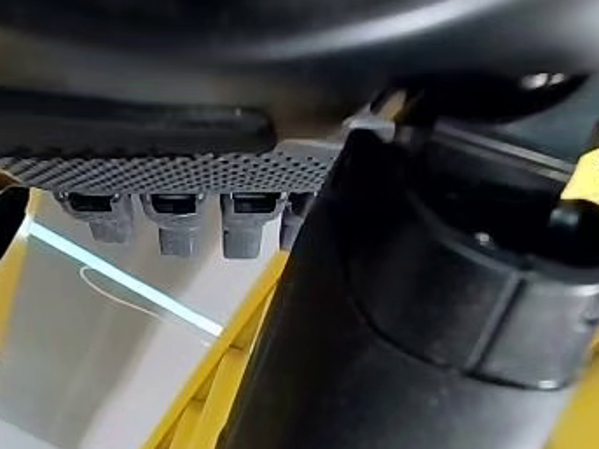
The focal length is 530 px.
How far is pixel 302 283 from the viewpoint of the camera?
0.068 meters

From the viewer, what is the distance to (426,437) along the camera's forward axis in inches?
2.47

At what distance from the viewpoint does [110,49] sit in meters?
0.056

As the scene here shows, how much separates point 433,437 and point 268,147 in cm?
4.1

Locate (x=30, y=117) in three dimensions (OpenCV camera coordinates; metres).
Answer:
(-0.032, -0.013, 0.061)

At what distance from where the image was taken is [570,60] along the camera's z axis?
0.060 meters

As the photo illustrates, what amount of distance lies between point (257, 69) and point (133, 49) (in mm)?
13

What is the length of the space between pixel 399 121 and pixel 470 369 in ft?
0.096

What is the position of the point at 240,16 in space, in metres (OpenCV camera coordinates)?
(-0.006, -0.021, 0.055)

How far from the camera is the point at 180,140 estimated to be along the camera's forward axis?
67mm

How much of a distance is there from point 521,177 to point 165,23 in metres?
0.041

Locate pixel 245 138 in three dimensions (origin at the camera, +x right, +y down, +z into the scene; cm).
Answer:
(-0.7, -1.1, 6.8)

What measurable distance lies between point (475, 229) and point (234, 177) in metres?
0.045

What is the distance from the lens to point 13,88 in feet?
0.191

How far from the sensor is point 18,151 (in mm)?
67

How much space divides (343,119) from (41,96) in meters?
0.036

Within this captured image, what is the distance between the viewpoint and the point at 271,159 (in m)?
0.086

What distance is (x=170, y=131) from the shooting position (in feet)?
0.216
